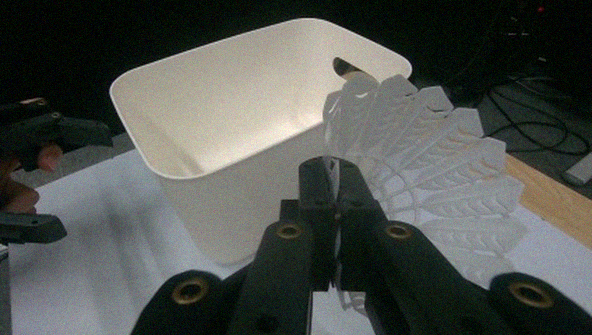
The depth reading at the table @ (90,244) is 13.2 in.
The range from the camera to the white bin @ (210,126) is 15.5 in.
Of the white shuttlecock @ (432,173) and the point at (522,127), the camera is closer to the white shuttlecock @ (432,173).
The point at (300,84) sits 17.2 in from the camera.
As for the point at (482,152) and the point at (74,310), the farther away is the point at (74,310).
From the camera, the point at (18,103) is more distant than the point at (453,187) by 4.1 in.
